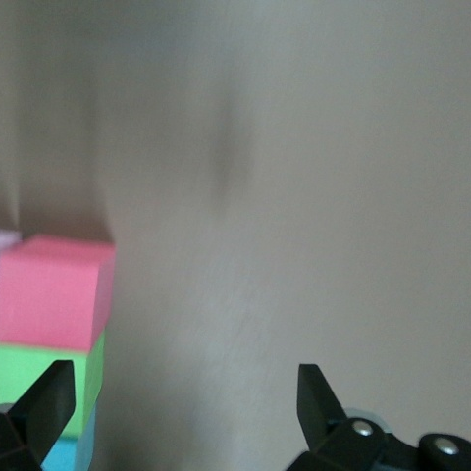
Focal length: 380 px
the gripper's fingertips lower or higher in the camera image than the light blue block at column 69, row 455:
higher
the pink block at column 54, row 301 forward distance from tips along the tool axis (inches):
3.0
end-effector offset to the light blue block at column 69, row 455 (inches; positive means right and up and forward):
[-3.4, -3.7, 3.4]
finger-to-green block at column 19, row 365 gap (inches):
5.5
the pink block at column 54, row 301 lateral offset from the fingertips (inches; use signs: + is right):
-3.5
